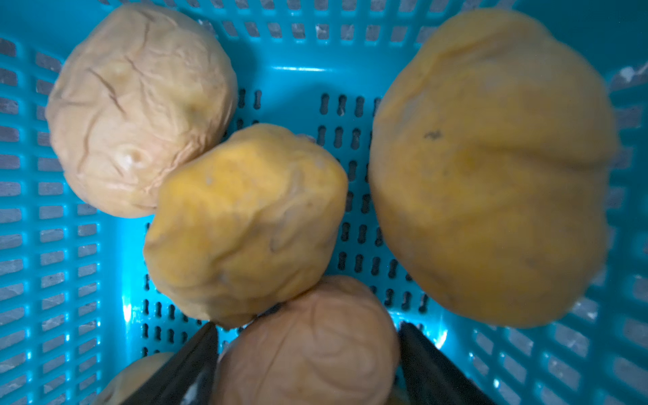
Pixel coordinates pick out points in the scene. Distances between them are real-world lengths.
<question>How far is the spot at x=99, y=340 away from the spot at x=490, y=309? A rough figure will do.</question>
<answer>20 centimeters</answer>
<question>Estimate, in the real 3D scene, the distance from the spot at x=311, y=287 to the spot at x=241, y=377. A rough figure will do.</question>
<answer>3 centimeters</answer>
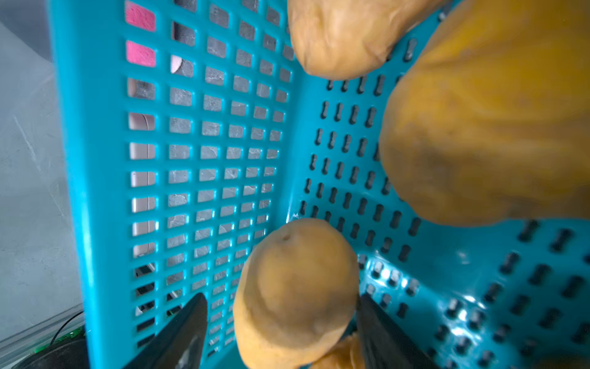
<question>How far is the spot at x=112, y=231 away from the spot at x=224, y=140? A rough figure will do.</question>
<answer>6 centimeters</answer>
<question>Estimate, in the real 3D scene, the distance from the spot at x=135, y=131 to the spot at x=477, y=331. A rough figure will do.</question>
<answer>17 centimeters</answer>
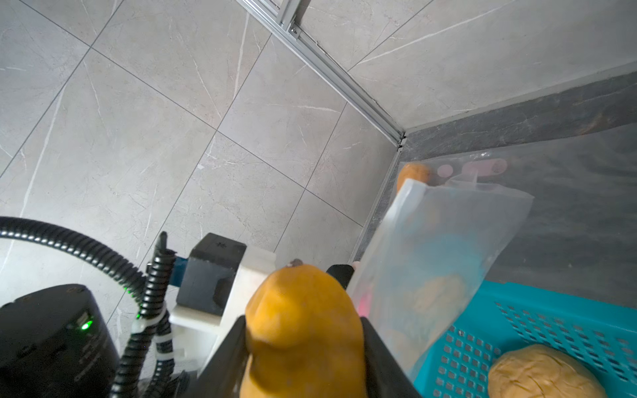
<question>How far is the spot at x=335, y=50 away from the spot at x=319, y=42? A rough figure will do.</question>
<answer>4 centimeters</answer>
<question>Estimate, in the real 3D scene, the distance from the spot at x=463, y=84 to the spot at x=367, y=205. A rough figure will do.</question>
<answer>35 centimeters</answer>
